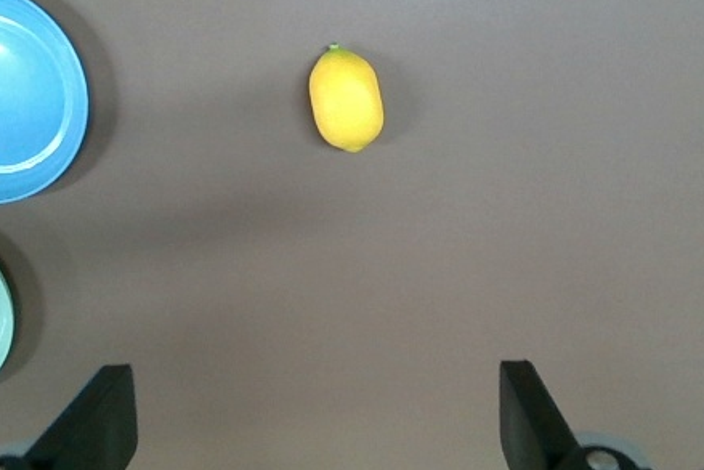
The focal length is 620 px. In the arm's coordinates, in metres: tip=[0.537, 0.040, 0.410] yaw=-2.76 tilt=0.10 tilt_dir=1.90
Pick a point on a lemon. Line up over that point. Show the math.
Lemon: at (347, 103)
Spot straight below the gripper: (344, 126)
Offset right in the picture ~ 0.002 m
Offset up in the picture ~ 0.019 m
Picture right, in the arm's axes = (cos(yaw), sin(yaw)) = (cos(-2.76), sin(-2.76)) = (-0.928, -0.372)
Picture up, in the arm's axes = (-sin(yaw), cos(yaw)) = (0.372, -0.928)
Move = offset right * picture right + offset up * picture up = 0.002 * (-0.928, -0.372) + 0.019 * (0.372, -0.928) = (0.005, -0.018) m
New position = tip + move = (0.537, 0.040) + (0.005, -0.018) = (0.542, 0.022) m
Distance to move = sqrt(0.005**2 + (-0.018)**2) = 0.019 m
Lined up to begin with (within 0.02 m)? 0.019 < 0.02, so yes
